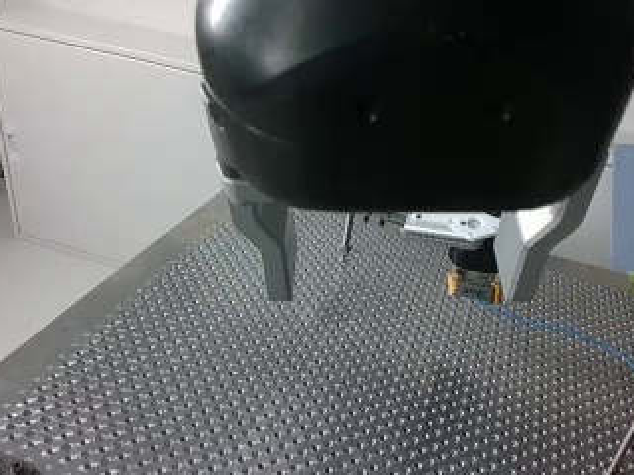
Between the white cabinet near [96, 159] and pixel [319, 398], the one that lies farther from the camera is the white cabinet near [96, 159].
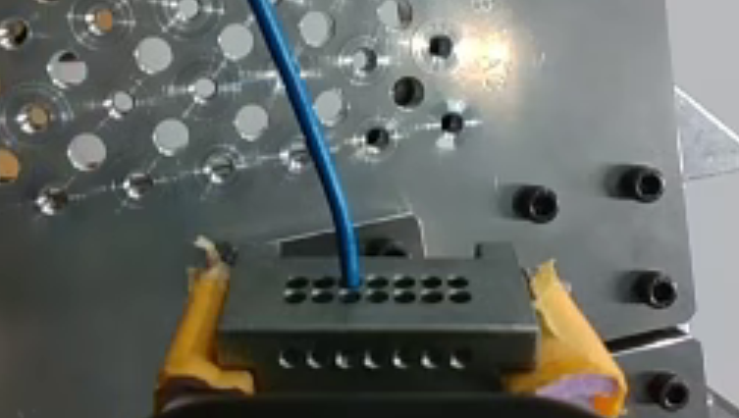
Between pixel [602, 16] and the connector near [375, 313], the one that lies farther from the camera is pixel [602, 16].
